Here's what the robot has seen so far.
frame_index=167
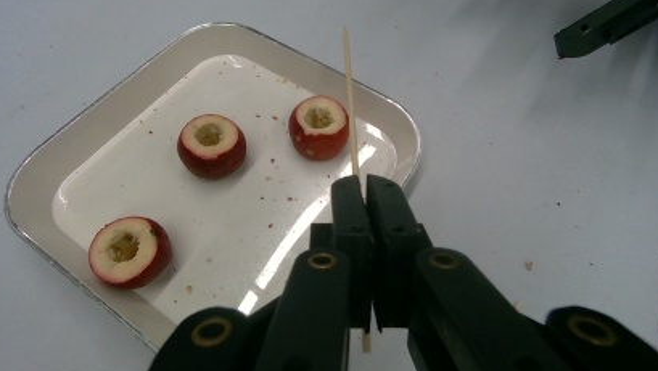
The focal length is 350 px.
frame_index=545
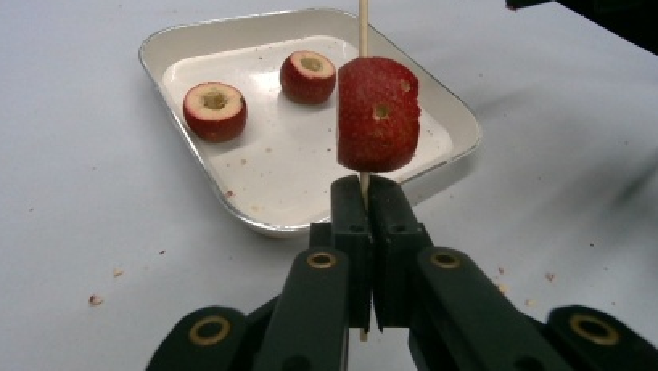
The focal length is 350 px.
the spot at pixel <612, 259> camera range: 17.6 cm.
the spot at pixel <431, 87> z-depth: 21.6 cm.
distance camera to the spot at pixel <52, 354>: 10.7 cm.
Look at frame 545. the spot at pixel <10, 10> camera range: 20.7 cm.
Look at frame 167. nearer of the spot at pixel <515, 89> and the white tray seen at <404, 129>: The white tray seen at <404, 129>.
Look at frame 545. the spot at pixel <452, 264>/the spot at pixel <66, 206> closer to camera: The spot at pixel <452, 264>.
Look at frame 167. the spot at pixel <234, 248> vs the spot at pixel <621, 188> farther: The spot at pixel <621, 188>.
